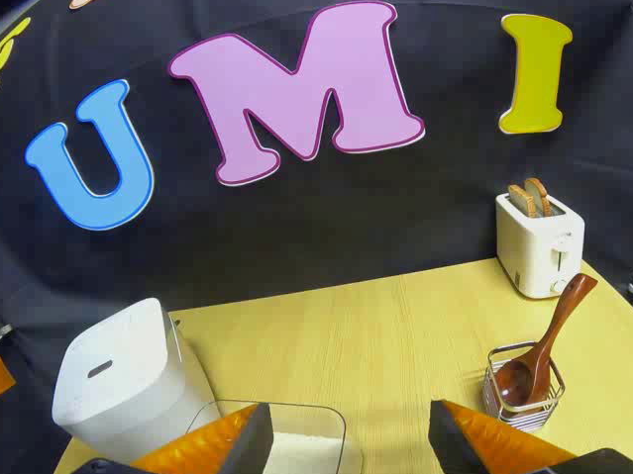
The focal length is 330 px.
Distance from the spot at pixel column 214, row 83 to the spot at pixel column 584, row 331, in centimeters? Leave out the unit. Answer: 71.5
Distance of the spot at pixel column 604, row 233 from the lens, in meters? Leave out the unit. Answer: 0.542
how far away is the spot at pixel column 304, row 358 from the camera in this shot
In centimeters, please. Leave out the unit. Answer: 47.9
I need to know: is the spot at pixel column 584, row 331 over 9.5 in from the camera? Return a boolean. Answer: True
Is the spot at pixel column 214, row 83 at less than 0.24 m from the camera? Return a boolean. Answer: False
